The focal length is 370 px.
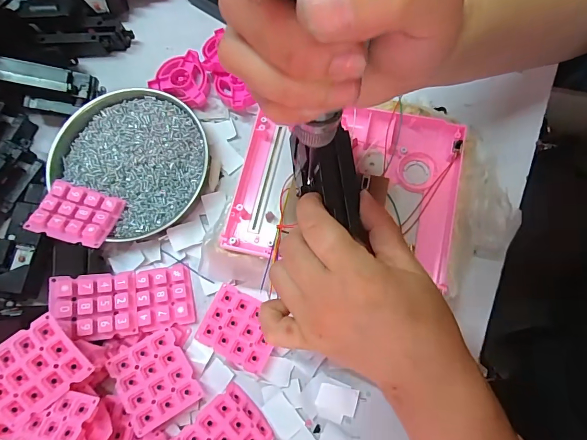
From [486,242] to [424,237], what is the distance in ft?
0.167

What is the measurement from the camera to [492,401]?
0.201 meters

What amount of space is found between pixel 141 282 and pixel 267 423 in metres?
0.147

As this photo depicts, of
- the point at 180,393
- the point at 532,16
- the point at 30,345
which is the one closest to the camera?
the point at 532,16

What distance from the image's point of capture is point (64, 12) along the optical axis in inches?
13.38

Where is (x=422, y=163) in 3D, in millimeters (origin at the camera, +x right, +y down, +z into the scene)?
(101, -44, 288)

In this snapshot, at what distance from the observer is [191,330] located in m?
0.297

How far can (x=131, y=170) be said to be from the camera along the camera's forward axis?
0.321m

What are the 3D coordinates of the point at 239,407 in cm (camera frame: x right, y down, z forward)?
(-4.0, 13.9, 27.1)

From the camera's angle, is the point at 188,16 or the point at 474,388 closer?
the point at 474,388

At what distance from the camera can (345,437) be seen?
27.2 cm

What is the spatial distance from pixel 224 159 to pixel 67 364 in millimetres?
195

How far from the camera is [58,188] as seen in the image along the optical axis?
0.299 meters

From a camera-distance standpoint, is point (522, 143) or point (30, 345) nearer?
point (30, 345)

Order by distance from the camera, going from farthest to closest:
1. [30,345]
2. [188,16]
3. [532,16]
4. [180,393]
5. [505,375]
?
[188,16] > [505,375] > [180,393] > [30,345] > [532,16]

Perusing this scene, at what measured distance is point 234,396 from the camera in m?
0.277

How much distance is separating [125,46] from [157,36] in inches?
1.28

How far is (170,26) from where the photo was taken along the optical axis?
37.2 cm

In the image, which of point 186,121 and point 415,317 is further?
point 186,121

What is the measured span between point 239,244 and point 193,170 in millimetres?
88

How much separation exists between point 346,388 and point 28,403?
21.5 cm

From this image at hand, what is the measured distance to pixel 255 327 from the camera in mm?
287

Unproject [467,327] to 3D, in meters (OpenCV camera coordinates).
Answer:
(0.138, 0.085, 0.290)
